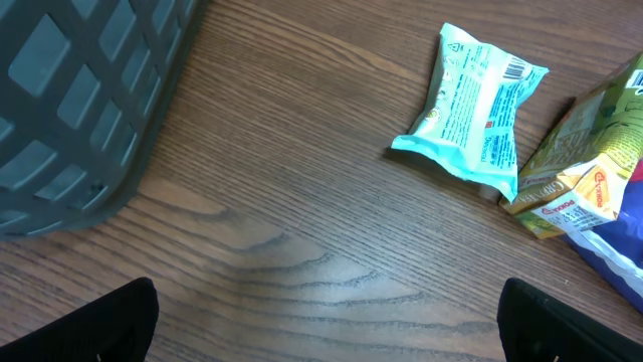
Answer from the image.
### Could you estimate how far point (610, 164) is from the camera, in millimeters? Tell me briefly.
Depth: 179 millimeters.

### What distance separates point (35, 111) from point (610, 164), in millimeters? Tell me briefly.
Straight line: 263 millimeters.

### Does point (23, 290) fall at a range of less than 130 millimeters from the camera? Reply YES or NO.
NO.

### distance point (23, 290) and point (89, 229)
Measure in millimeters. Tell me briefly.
Looks like 44 millimeters.

